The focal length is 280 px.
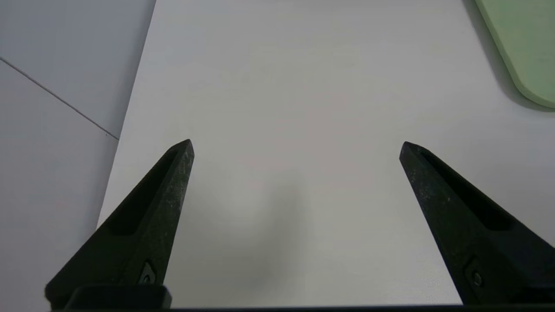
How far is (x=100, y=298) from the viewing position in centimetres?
5.7

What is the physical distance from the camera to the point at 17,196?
0.22 metres

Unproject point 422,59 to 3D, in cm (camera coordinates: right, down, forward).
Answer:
(15.7, -10.6, 30.0)

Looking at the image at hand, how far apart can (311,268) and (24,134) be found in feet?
0.86

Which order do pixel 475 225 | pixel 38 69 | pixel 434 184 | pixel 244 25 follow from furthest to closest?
pixel 244 25, pixel 38 69, pixel 434 184, pixel 475 225

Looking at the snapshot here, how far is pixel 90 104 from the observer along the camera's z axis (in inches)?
11.82

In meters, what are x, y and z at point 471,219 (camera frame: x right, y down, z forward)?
(0.056, 0.018, 0.079)

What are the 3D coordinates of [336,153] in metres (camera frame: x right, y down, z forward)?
(0.058, -0.005, 0.272)

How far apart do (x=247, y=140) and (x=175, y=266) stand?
13.9 centimetres

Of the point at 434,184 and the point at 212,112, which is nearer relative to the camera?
the point at 434,184

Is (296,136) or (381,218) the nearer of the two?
(381,218)

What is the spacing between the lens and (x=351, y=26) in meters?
0.34

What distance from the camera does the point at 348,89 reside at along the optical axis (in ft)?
0.99

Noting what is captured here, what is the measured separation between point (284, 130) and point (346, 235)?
122 mm

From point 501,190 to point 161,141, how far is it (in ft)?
1.09

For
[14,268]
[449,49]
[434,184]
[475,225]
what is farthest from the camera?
[449,49]

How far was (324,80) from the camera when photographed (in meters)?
0.31

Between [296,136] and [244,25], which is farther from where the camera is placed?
[244,25]

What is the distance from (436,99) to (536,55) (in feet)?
0.35

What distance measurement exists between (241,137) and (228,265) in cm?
12.9

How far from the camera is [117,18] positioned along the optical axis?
1.163ft

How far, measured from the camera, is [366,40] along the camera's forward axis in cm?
32.6

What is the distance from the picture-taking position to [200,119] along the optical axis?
0.32 metres
